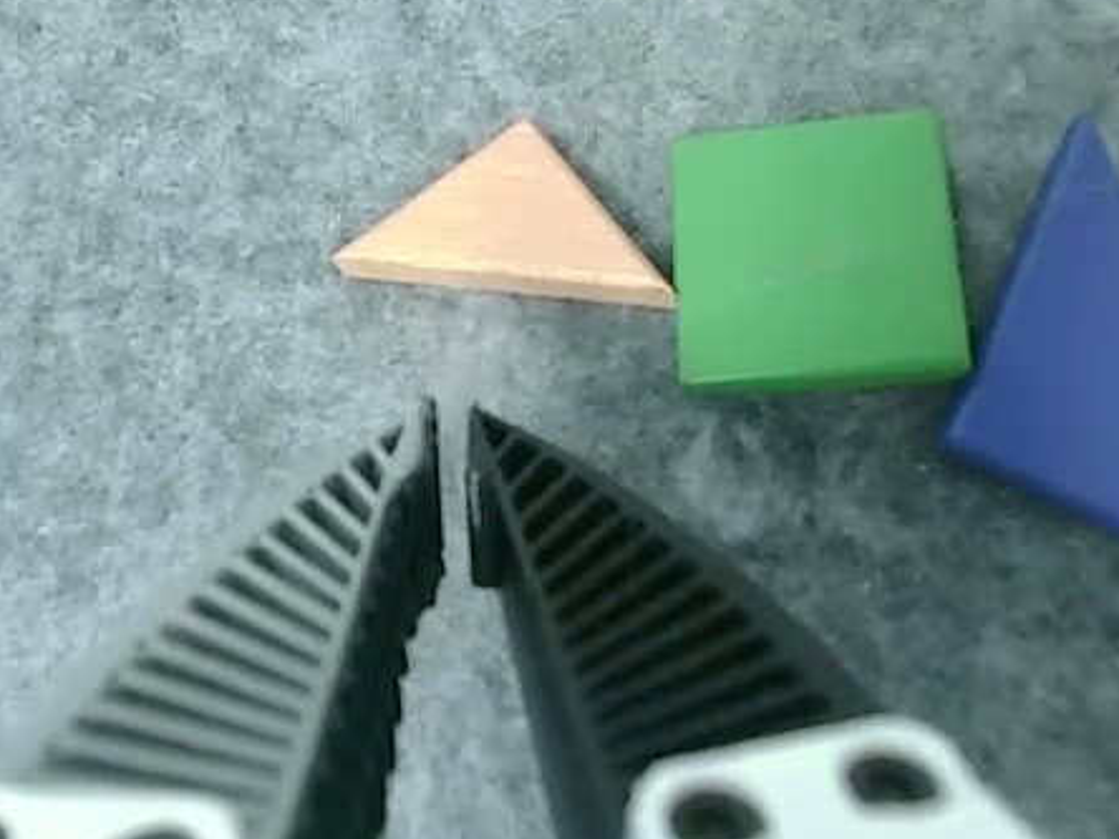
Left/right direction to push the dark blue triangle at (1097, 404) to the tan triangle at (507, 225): left.
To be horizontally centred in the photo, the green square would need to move left.
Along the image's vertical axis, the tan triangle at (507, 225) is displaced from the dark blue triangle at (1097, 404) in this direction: up.
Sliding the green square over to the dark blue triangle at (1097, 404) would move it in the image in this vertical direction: down.
